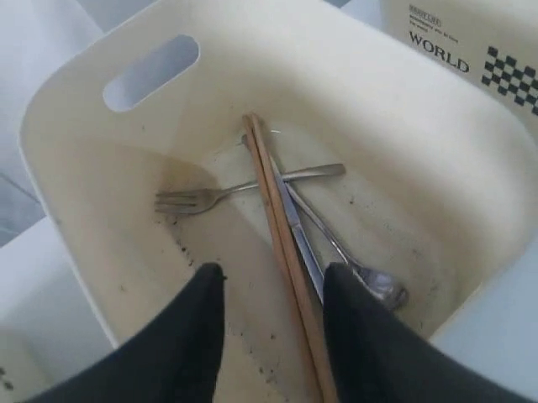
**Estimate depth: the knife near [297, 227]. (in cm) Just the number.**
30.9

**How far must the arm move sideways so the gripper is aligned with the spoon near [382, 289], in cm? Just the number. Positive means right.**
7.4

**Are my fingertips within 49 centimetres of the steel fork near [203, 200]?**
yes

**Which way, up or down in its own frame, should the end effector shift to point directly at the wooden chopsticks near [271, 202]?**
down

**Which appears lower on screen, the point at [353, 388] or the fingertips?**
the point at [353, 388]

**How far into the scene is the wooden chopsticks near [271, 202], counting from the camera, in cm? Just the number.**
32.6

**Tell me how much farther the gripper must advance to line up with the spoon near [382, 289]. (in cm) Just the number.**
13.3

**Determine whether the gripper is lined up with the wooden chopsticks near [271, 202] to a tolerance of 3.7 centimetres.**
no

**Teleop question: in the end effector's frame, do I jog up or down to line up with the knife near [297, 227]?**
down

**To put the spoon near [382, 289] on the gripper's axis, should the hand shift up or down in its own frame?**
down

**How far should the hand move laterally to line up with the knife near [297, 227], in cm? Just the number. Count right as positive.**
2.0

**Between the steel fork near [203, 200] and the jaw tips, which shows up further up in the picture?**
the steel fork near [203, 200]

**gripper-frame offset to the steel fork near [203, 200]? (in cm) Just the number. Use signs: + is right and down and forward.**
(-5.7, 6.5, 22.2)

